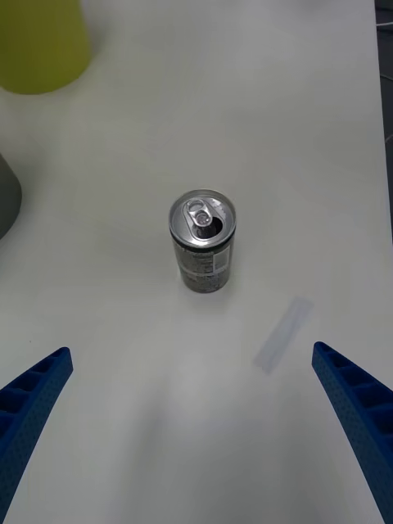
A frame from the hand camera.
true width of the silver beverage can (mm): 45
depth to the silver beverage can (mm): 246
